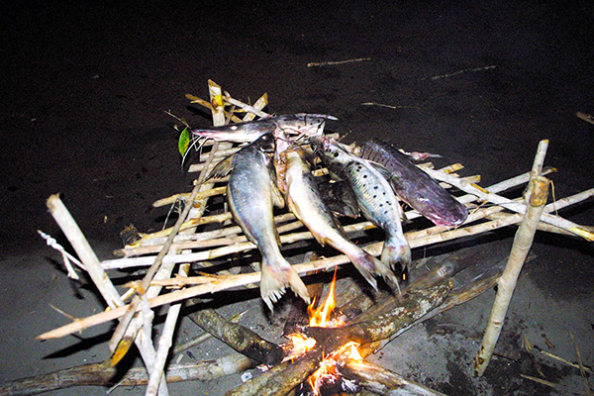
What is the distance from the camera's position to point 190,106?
7.44m

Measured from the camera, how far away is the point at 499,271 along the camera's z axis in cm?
409

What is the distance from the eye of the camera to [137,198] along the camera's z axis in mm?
5426

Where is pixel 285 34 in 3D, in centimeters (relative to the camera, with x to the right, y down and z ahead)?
(-30, -430, 1019)

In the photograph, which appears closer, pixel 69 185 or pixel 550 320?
pixel 550 320

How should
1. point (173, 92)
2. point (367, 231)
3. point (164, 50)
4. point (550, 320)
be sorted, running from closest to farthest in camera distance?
1. point (550, 320)
2. point (367, 231)
3. point (173, 92)
4. point (164, 50)

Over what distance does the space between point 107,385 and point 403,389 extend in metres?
2.53

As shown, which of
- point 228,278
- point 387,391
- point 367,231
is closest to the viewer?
point 228,278

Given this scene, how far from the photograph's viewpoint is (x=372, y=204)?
309 cm

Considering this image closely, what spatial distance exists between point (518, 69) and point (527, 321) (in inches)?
285

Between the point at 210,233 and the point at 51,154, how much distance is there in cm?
452

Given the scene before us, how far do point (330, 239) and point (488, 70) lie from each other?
27.1ft

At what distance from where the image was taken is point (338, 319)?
3.69 meters

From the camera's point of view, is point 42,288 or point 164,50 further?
point 164,50

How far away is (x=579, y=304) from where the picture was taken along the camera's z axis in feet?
14.1

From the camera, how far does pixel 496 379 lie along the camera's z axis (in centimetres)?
365

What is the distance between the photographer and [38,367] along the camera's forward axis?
363cm

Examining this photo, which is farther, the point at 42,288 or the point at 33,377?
the point at 42,288

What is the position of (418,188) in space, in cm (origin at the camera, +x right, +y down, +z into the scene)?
(100, -8, 321)

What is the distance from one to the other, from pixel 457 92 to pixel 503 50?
297cm

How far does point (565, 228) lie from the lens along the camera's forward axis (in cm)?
289

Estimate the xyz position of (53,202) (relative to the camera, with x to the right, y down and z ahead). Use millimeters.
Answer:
(-1135, 21, 1813)

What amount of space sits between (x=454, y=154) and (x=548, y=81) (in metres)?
4.28
